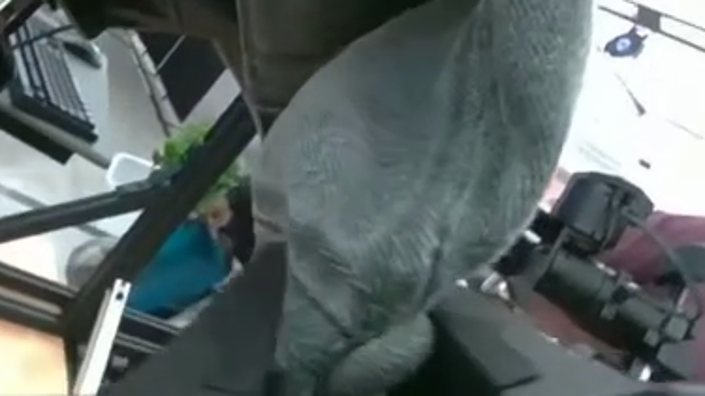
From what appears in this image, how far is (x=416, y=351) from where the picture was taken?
8.0cm

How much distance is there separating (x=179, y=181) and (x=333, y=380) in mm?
608

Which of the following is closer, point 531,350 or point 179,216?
point 531,350

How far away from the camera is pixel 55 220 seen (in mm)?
616

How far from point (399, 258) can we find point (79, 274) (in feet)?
2.597

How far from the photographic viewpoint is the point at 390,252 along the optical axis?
0.076 meters

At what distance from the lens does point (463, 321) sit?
0.077m

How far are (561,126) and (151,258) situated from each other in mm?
659

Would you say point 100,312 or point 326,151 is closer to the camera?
point 326,151

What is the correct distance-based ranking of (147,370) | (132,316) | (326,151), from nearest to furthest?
(147,370) < (326,151) < (132,316)

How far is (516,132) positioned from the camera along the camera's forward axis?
8.0 cm

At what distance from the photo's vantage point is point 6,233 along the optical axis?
599 mm

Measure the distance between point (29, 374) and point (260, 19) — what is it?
2.088 ft

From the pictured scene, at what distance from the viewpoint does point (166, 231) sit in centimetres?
67.0

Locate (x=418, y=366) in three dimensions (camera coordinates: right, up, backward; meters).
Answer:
(0.008, -0.022, -0.082)

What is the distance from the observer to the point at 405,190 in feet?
0.264

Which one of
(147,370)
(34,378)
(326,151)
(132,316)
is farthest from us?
(132,316)

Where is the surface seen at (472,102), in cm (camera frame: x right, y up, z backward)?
(1.5, 1.3, -8.2)

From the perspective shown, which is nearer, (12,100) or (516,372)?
(516,372)

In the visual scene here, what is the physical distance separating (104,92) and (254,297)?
124.1cm

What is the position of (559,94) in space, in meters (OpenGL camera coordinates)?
(0.025, 0.013, -0.079)

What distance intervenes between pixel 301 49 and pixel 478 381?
0.070 meters

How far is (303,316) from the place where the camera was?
7.6cm
